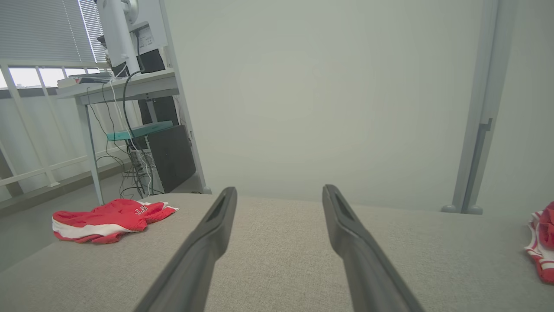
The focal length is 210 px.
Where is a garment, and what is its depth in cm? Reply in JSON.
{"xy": [108, 219], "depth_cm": 44.9}
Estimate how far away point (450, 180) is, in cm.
61.7
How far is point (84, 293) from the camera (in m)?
0.294
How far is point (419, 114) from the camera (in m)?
0.594
